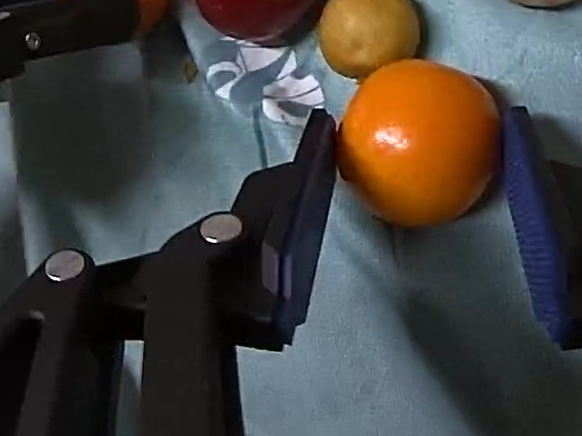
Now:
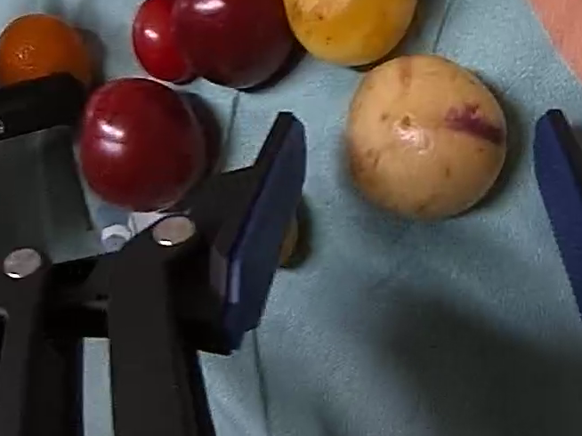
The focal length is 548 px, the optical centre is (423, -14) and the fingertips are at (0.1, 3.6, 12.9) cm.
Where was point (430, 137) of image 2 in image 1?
out of view
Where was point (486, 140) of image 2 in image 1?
out of view
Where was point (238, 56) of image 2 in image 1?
out of view
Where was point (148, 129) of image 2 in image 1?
out of view
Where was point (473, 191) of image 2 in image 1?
out of view
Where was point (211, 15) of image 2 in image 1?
out of view
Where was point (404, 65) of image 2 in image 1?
out of view
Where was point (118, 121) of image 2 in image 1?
out of view
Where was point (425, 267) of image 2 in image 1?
[549, 54]
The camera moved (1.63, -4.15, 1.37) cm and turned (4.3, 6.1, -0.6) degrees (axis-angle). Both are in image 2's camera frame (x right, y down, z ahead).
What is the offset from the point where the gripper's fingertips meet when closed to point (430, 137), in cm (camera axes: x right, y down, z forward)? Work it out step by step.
Match in image 1: out of view, so can't triangulate
Depth by eye ≈ 11.6 cm
Right of the camera = (x − centre x) × depth ÷ focal length = (430 − 423) × 11.6 ÷ 548 = 0.1 cm
Down from the camera = (y − centre y) × depth ÷ focal length = (137 − (-14)) × 11.6 ÷ 548 = 3.2 cm
Offset = (right, down, depth) − fingertips = (0.1, 3.2, 11.6) − (0.1, 3.6, 12.9) = (0.0, -0.4, -1.3) cm
Would the fingertips close on that exact spot? yes
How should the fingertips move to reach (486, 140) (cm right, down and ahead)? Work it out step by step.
Match in image 1: out of view, so can't triangulate
Depth by eye ≈ 11.8 cm
Right of the camera = (x − centre x) × depth ÷ focal length = (486 − 423) × 11.8 ÷ 548 = 1.4 cm
Down from the camera = (y − centre y) × depth ÷ focal length = (140 − (-14)) × 11.8 ÷ 548 = 3.3 cm
Offset = (right, down, depth) − fingertips = (1.4, 3.3, 11.8) − (0.1, 3.6, 12.9) = (1.3, -0.3, -1.1) cm
Would the fingertips close on that exact spot? yes
